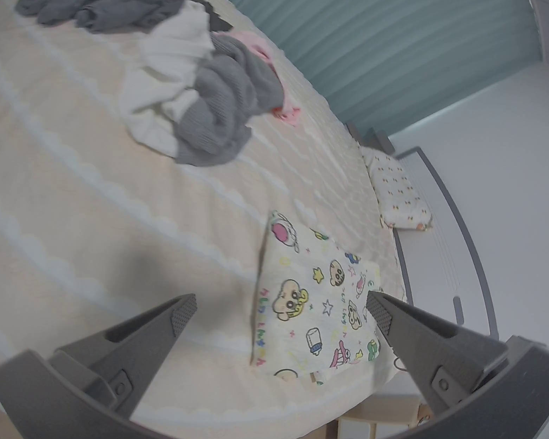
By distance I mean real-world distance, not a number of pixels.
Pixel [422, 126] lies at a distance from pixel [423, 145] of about 25.9 cm.
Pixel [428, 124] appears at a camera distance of 117.8 cm.
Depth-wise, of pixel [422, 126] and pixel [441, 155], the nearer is pixel [441, 155].
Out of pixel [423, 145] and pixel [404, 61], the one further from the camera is pixel [423, 145].
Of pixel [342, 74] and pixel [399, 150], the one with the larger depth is pixel [399, 150].
